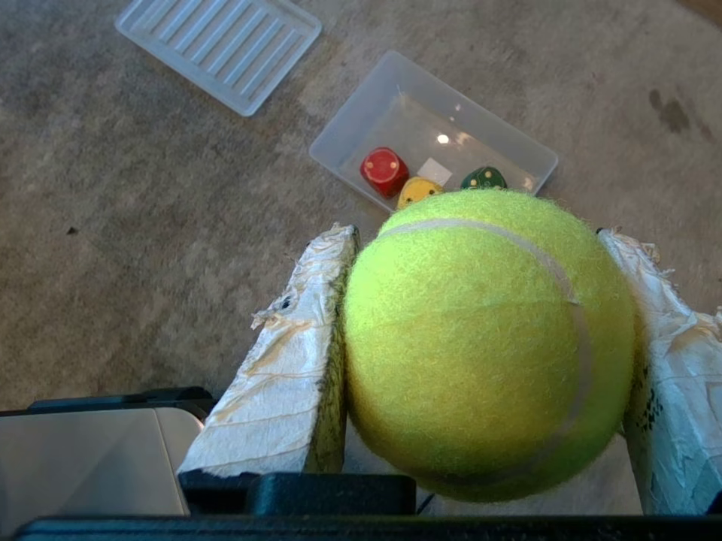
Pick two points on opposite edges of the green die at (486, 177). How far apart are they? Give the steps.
True size ≈ 4.9 cm
Edges: (465, 177), (503, 177)
Size in pixels = 503 − 465 = 38 px
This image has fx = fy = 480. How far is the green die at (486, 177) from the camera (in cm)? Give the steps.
Depth = focal length × true size / size in pixels = 480 × 4.9 / 38 = 61.9 cm
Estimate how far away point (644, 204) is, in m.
0.65
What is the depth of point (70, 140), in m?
0.71
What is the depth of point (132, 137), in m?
0.70
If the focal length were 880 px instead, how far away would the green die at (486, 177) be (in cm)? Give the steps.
Depth = focal length × true size / size in pixels = 880 × 4.9 / 38 = 113.5 cm
